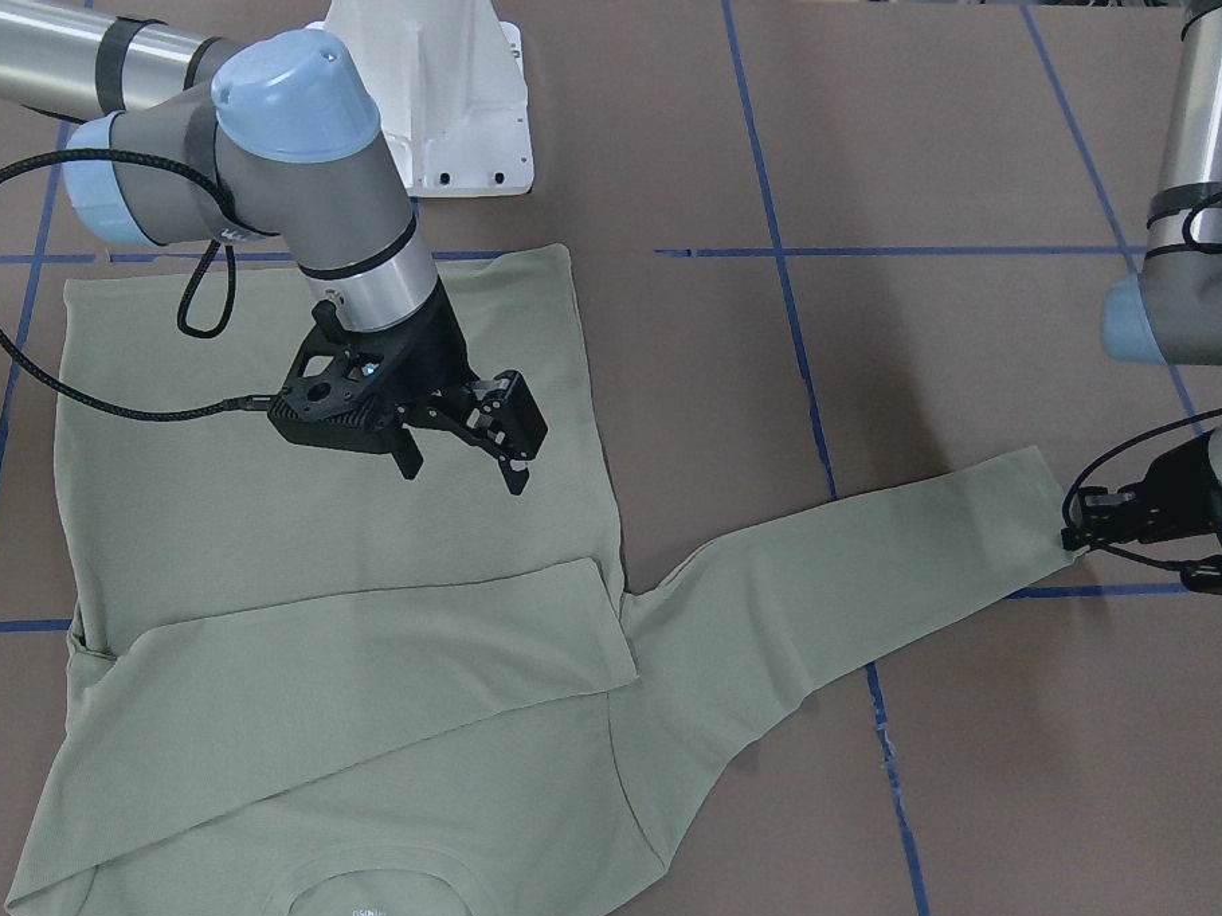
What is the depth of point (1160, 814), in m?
0.783
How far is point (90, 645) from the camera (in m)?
0.792
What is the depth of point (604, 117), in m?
1.105
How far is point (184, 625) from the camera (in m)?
0.809
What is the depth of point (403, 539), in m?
0.858
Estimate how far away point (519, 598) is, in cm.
82.8
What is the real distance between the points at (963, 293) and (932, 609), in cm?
37.8
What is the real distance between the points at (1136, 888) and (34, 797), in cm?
90.2
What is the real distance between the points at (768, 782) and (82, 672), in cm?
58.7
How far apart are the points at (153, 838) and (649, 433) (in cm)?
57.3
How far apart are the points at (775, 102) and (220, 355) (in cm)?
72.7
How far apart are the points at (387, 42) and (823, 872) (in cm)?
86.5
